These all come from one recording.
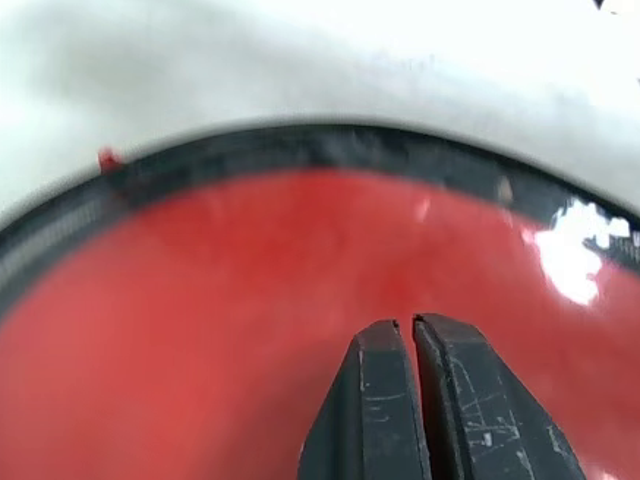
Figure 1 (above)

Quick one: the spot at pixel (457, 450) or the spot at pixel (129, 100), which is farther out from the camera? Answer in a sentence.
Of the spot at pixel (129, 100) and the spot at pixel (457, 450), the one with the larger depth is the spot at pixel (129, 100).
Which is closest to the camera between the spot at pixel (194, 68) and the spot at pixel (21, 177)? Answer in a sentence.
Depth-wise, of the spot at pixel (194, 68) and the spot at pixel (21, 177), the nearer is the spot at pixel (21, 177).
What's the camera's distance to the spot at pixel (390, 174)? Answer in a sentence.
The z-distance from the camera to the spot at pixel (390, 174) is 0.16 m.
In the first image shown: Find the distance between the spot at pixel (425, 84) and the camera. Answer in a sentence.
The spot at pixel (425, 84) has a depth from the camera of 0.26 m.
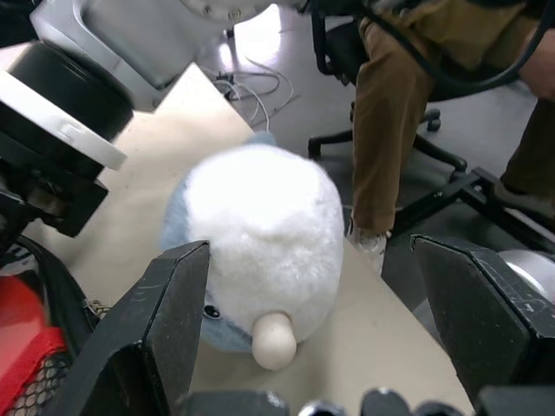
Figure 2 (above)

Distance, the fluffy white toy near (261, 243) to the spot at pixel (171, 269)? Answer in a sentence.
distance from the fluffy white toy near (261, 243) to the spot at pixel (171, 269) is roughly 0.04 m
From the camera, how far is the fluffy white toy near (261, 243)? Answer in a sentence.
Seen from the camera, the fluffy white toy near (261, 243) lies at a depth of 0.11 m.
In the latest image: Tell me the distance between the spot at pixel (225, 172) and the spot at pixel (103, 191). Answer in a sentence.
The distance from the spot at pixel (225, 172) to the spot at pixel (103, 191) is 0.07 m.
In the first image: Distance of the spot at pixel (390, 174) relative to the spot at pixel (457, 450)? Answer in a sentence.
The actual distance between the spot at pixel (457, 450) and the spot at pixel (390, 174) is close to 0.10 m.
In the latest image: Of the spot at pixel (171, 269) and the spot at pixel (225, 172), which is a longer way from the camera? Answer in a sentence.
Out of the spot at pixel (171, 269) and the spot at pixel (225, 172), the one further from the camera is the spot at pixel (225, 172).
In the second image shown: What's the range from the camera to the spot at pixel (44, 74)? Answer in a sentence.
Relative to the camera, the spot at pixel (44, 74) sits at a depth of 0.13 m.
